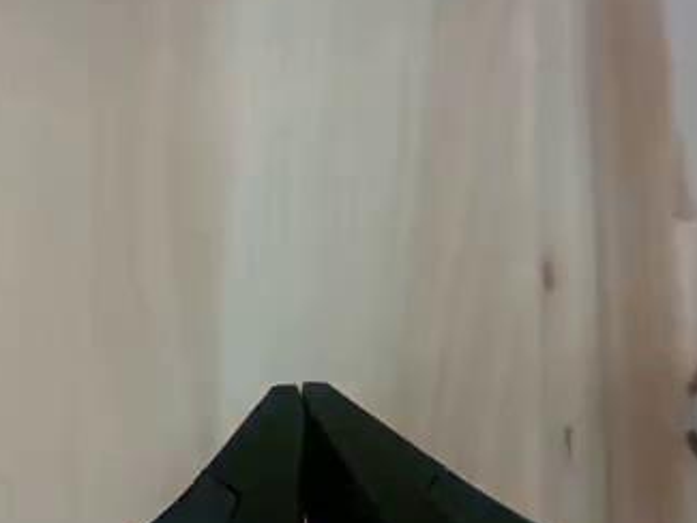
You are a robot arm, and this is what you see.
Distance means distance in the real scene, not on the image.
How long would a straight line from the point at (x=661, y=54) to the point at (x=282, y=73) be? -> 23.8 centimetres
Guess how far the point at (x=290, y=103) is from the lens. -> 21.5 centimetres
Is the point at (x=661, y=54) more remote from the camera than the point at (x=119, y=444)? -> yes
